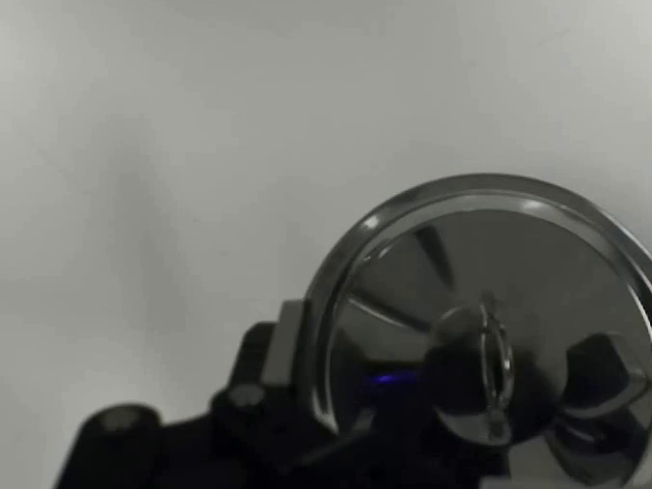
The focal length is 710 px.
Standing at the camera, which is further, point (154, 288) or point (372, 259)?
point (154, 288)

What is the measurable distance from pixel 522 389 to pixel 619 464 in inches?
1.12

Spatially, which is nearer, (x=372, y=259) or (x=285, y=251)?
(x=372, y=259)

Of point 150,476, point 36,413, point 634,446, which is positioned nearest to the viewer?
point 150,476

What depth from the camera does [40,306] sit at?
9.88 inches

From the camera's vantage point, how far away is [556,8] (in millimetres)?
258

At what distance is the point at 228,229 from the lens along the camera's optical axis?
251mm

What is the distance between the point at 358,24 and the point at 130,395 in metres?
0.15

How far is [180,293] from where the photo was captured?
0.25m

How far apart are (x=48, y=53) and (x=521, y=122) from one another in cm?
17.5

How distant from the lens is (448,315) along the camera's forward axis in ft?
0.59

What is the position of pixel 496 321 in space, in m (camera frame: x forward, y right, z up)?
(0.179, 0.044, -0.020)

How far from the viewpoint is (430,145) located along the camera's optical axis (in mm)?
252

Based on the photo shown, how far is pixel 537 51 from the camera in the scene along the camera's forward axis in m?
0.26

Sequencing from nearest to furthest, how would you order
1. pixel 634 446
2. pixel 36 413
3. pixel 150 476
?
pixel 150 476 < pixel 634 446 < pixel 36 413

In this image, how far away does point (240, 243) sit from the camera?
9.85 inches

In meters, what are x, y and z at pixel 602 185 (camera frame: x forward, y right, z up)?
(0.245, 0.098, 0.021)

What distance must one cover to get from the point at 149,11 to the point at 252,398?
198 mm

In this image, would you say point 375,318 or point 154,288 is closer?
point 375,318

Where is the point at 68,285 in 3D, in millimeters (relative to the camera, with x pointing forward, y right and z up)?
(251, -89, -14)

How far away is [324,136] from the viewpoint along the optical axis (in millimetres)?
255

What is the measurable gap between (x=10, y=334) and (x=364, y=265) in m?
0.14

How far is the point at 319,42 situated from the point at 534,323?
0.14 meters
